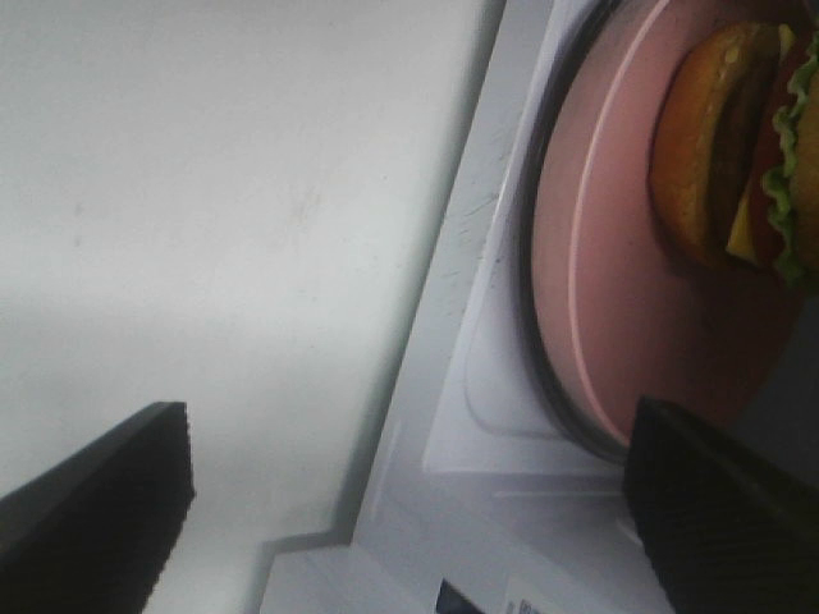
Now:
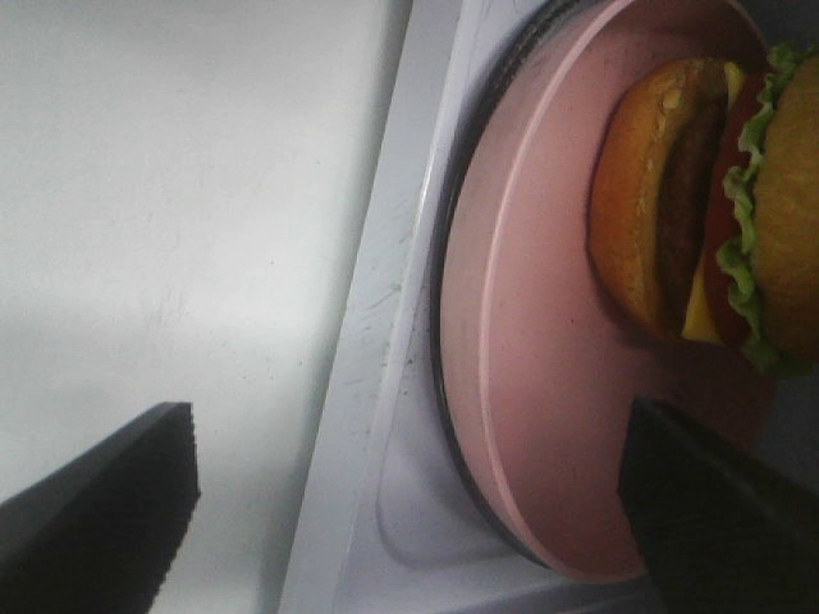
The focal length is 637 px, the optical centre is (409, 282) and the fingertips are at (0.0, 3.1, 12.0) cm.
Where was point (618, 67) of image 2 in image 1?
[686, 27]
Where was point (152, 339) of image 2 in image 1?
[297, 226]
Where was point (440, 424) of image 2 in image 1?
[517, 319]
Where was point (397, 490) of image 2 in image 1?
[480, 365]
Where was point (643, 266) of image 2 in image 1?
[697, 194]
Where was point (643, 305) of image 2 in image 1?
[693, 227]
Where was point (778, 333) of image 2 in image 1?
[807, 249]
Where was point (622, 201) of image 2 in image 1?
[684, 138]
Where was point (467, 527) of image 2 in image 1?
[529, 411]
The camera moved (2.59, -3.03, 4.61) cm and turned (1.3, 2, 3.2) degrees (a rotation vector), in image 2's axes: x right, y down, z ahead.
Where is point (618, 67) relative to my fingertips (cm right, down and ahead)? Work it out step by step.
Match in image 1: (686, 27)
Lens distortion: small
Corrected for the turn = (686, 27) rotated by (-1.3, -2, -3.2) degrees = (644, 33)
Parallax in y = 33 - 67 = -34 px
Pixels from centre = 33 - 282 = -249 px
Depth = (focal length × move down - pixels from centre × move ahead) / parallax = (637 × (-3.03) - (-249) × 4.61) / (-34) = (-1930.11 - (-1147.89)) / (-34) = -782.22 / (-34) = 23.0 cm
Right of the camera = (x - centre x) × depth / focal length = (618 - 409) × 23.0 / 637 = 7.5 cm
Down from the camera = (y - centre y) × depth / focal length = (67 - 282) × 23.0 / 637 = -7.8 cm
Offset = (right, down, depth) - fingertips = (7.5, -7.8, 23.0) - (0.0, 3.1, 12.0) = (7.5, -10.9, 11.0) cm
Between the fingers? no
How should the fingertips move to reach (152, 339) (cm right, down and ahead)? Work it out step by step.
Match in image 1: (297, 226)
Lens distortion: small
Corrected for the turn = (297, 226) rotated by (-1.3, -2, -3.2) degrees = (272, 247)
Parallax in x = 272 - 152 = 120 px
Pixels from centre = 272 - 409 = -137 px
Depth = (focal length × move right - pixels from centre × move ahead) / parallax = (637 × 2.59 - (-137) × 4.61) / 120 = (1649.83 - (-631.57)) / 120 = 2281.4 / 120 = 19.0 cm
Right of the camera = (x - centre x) × depth / focal length = (152 - 409) × 19.0 / 637 = -7.7 cm
Down from the camera = (y - centre y) × depth / focal length = (339 - 282) × 19.0 / 637 = 1.7 cm
Offset = (right, down, depth) - fingertips = (-7.7, 1.7, 19.0) - (0.0, 3.1, 12.0) = (-7.7, -1.4, 7.0) cm
Between the fingers? no
